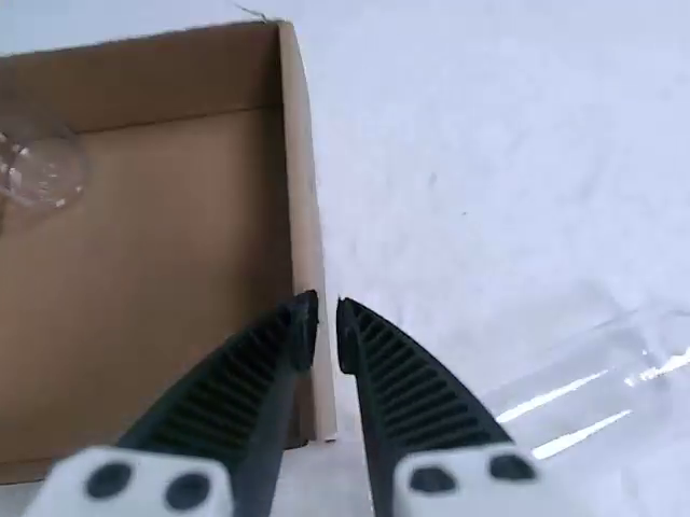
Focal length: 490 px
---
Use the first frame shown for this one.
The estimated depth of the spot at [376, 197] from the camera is 22.5 cm.
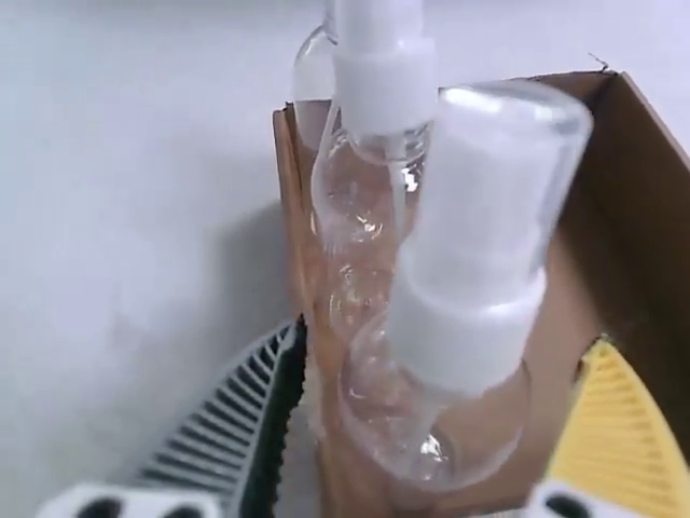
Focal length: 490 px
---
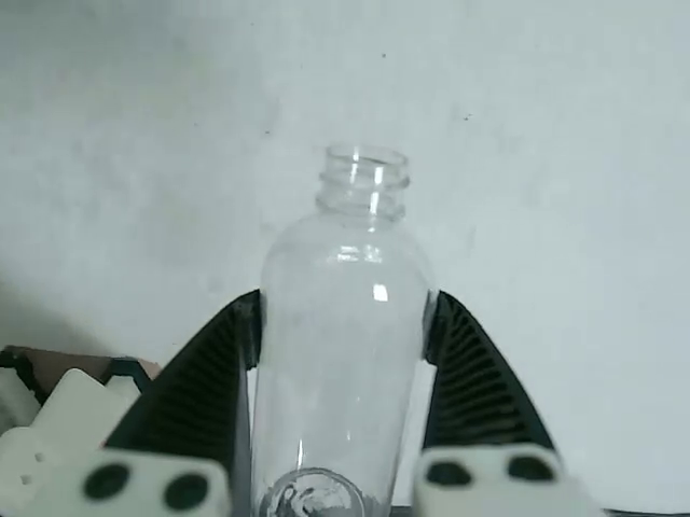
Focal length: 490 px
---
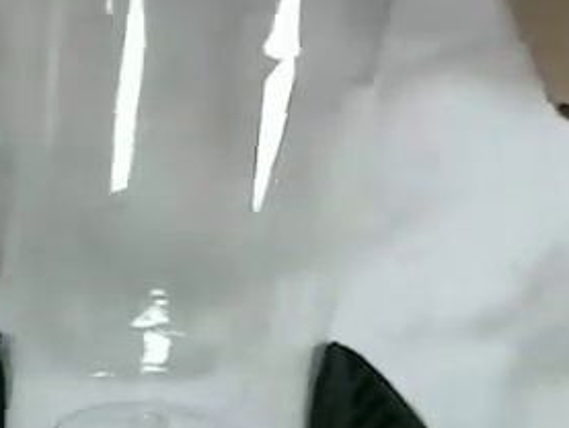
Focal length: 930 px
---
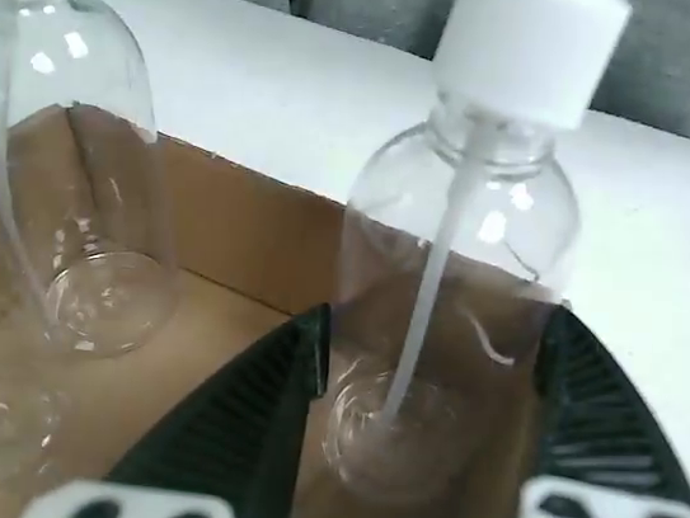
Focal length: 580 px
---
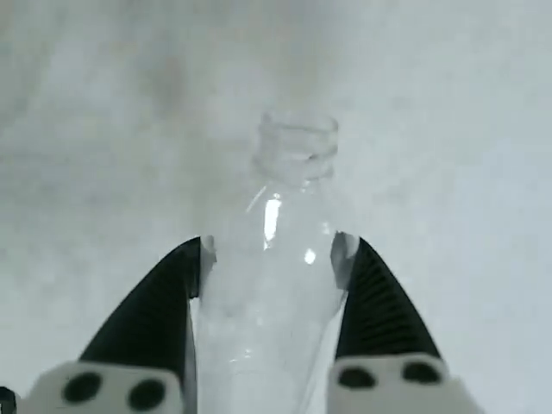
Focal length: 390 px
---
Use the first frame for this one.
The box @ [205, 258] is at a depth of 22.4 cm.
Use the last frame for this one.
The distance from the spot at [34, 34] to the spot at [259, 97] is 8.3 cm.
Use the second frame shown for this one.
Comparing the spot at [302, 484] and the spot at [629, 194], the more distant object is the spot at [629, 194].
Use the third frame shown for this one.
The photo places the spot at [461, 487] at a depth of 7.3 cm.
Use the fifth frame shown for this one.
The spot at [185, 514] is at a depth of 7.6 cm.
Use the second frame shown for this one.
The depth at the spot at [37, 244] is 23.9 cm.
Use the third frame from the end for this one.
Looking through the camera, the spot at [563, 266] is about 16.2 cm away.
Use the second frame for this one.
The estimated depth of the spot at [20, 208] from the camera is 24.9 cm.
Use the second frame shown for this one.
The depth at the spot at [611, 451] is 7.7 cm.
